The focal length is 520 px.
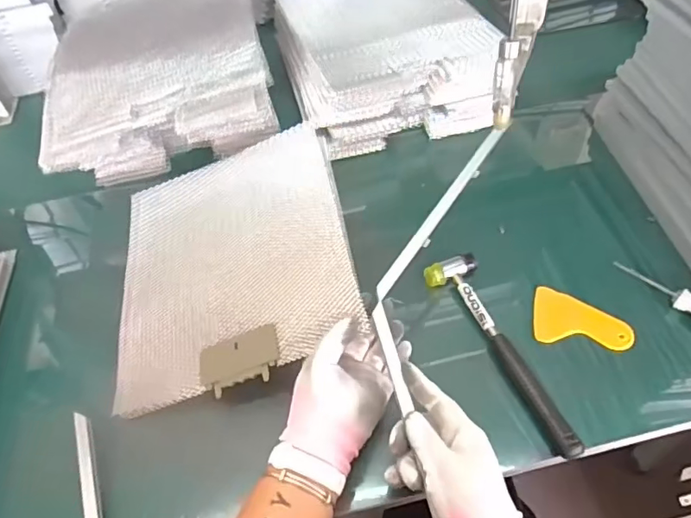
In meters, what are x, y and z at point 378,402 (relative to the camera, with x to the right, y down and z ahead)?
(0.032, 0.136, 0.496)

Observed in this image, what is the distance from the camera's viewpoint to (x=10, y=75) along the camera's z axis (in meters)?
0.868

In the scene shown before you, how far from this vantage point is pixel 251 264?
1.954ft

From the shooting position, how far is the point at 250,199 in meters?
0.647

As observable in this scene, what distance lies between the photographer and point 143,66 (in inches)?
26.52

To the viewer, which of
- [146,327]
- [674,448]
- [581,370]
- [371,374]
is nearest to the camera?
[371,374]

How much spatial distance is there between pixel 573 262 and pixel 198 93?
2.159 feet

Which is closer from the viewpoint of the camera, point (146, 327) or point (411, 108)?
point (146, 327)

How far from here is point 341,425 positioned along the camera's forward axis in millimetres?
446

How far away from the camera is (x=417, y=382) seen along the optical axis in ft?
1.508

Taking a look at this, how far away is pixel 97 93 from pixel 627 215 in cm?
72.4

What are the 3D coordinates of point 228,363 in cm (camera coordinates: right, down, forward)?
(-11.7, 10.4, 52.2)

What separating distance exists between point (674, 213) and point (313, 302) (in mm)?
444

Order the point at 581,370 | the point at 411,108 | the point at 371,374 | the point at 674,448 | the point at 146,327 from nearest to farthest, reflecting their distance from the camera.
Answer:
the point at 371,374 < the point at 146,327 < the point at 411,108 < the point at 581,370 < the point at 674,448

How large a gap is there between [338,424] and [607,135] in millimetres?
558

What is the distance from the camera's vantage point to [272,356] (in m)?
0.513

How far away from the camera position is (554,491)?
3.719ft

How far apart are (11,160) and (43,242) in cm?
26.0

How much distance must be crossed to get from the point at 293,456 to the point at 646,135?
57.0 cm

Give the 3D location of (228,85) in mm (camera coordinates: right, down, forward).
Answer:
(-140, -208, 625)

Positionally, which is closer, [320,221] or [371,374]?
[371,374]

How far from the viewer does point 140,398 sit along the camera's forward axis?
1.753 ft
